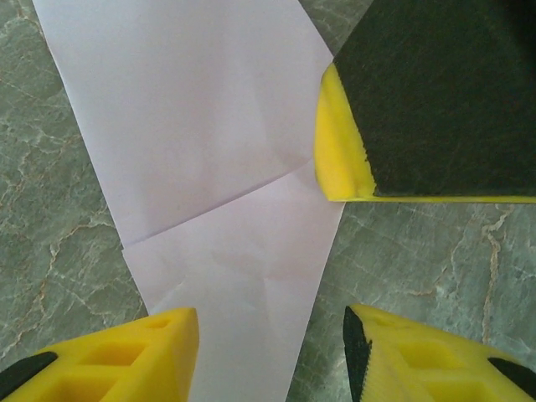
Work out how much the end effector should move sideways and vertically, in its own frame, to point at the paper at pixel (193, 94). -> 3.0 cm left; 5.4 cm up.
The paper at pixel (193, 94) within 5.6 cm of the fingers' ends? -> No.
